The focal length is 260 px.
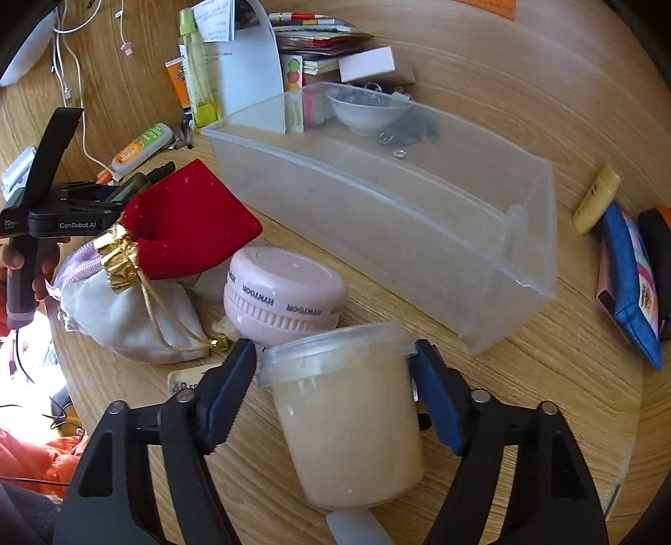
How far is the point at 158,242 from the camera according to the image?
0.360 feet

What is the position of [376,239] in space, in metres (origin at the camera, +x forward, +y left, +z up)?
(0.138, -0.024, 0.021)

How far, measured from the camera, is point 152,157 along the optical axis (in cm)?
29.6

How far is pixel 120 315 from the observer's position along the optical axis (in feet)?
0.34

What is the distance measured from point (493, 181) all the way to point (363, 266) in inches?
6.28

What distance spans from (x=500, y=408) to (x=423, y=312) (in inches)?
3.98

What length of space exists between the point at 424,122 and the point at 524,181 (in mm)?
109

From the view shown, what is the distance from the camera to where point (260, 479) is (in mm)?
105

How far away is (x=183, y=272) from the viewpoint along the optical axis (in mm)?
116

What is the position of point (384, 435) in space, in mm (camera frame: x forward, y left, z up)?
(81, -19, -57)

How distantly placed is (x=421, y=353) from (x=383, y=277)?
0.233 ft

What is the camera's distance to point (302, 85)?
244mm

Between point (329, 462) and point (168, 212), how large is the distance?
0.15 meters

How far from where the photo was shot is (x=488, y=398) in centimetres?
6.8

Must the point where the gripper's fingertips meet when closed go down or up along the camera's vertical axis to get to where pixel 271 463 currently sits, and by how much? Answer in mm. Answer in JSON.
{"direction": "down", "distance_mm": 63}

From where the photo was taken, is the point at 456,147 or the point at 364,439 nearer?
the point at 364,439

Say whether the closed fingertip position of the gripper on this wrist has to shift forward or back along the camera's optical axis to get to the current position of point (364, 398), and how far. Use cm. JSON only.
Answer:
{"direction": "back", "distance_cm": 4.5}

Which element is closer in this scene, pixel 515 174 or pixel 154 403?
pixel 154 403

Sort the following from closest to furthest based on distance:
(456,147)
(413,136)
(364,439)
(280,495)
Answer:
(364,439)
(280,495)
(456,147)
(413,136)

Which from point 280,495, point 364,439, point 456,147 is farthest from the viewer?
point 456,147

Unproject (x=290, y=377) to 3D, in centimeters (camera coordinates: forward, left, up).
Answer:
(9.2, 1.5, -3.7)

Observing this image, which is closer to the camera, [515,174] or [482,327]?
[482,327]

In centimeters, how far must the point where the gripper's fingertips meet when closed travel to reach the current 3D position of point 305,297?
3.8

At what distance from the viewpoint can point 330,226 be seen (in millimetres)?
160

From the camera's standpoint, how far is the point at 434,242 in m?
0.11

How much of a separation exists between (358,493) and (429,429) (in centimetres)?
6.6

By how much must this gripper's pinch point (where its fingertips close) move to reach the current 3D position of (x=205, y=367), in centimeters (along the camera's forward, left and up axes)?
(0.2, 7.4, -1.5)
